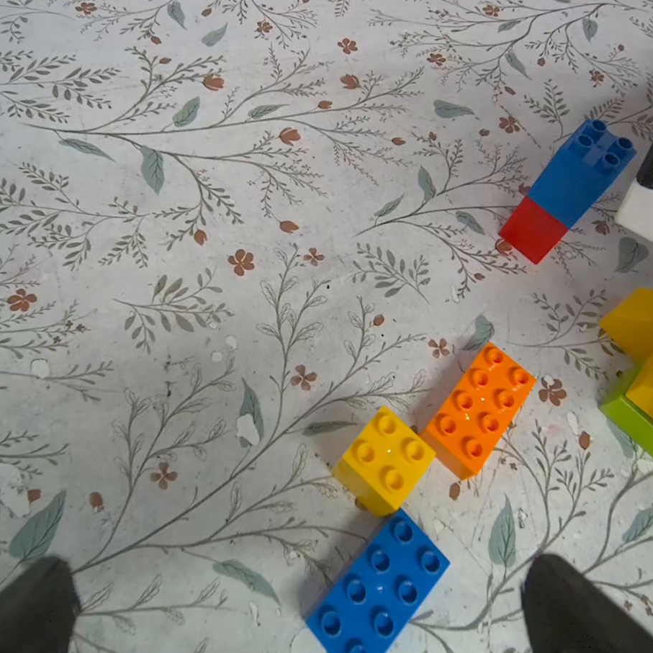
If you spun the picture half a turn, which of the yellow square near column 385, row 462 or the blue brick near column 376, row 597 would sit lower in the frame?
[A] the yellow square
[B] the blue brick
-> A
Is the orange brick near column 471, row 420 most distant from the right or left edge of the photo?
[A] left
[B] right
-> A
